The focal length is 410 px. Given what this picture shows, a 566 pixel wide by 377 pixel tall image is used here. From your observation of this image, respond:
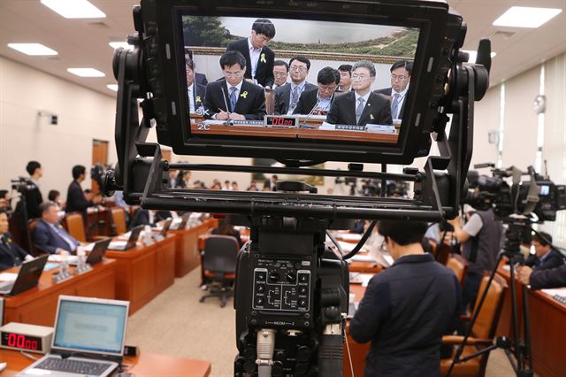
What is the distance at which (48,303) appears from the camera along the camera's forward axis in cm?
311

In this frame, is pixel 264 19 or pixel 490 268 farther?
pixel 490 268

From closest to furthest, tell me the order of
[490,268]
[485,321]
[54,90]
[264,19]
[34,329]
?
[264,19], [34,329], [485,321], [490,268], [54,90]

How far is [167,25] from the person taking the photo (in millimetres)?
762

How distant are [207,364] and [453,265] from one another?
272 cm

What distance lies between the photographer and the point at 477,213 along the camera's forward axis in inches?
169

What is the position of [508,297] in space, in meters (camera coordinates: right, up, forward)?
(2.27, -1.10, 4.09)

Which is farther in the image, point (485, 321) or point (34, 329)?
point (485, 321)

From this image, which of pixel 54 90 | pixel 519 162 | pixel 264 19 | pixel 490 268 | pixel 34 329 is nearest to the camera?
pixel 264 19

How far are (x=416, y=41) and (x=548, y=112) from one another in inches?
286

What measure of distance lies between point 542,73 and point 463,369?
616cm

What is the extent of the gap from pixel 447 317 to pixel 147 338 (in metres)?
3.18

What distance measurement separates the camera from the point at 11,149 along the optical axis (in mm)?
8289

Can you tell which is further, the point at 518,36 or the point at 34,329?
the point at 518,36

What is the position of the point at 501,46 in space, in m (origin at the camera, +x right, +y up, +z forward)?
(3.20, 2.08, 5.94)

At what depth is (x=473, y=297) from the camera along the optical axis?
4039 millimetres

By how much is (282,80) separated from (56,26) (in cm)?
630

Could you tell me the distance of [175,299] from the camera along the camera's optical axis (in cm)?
530

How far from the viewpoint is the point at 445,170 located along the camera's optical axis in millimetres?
936

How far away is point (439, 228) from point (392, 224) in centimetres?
413

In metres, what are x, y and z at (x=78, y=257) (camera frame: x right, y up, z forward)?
(-1.91, -0.64, 3.79)

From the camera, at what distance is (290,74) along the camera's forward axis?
2.75 ft

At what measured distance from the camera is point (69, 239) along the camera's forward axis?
4844 millimetres
